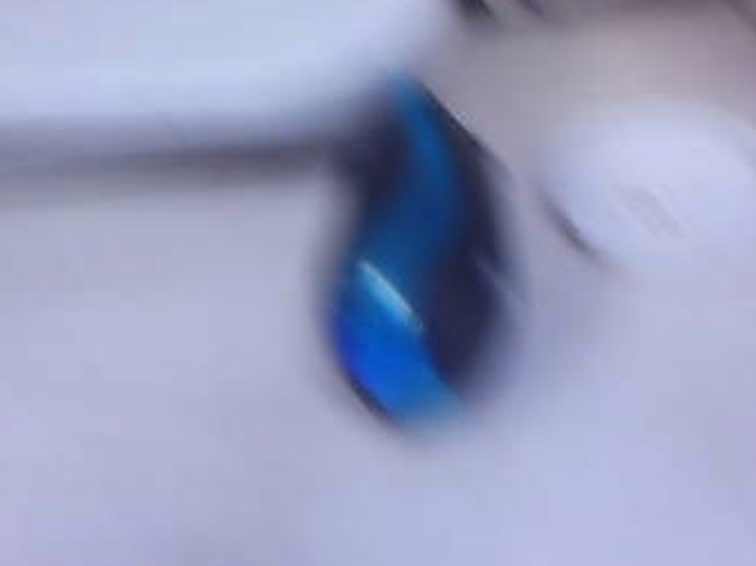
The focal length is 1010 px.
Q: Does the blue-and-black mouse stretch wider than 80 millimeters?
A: No.
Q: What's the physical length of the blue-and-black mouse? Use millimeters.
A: 86
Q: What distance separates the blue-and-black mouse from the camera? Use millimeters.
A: 241
